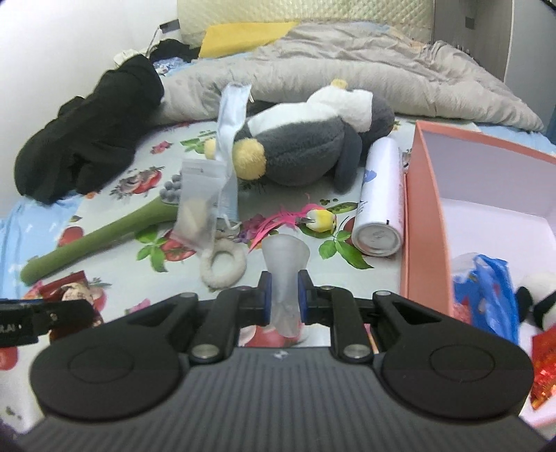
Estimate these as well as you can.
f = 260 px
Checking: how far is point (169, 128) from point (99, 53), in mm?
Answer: 1384 millimetres
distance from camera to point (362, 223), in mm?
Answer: 269 millimetres
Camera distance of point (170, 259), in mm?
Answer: 316 millimetres
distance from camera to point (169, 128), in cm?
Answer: 61.3 centimetres
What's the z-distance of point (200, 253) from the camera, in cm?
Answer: 31.9 centimetres
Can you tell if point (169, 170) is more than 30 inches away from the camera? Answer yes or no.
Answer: No
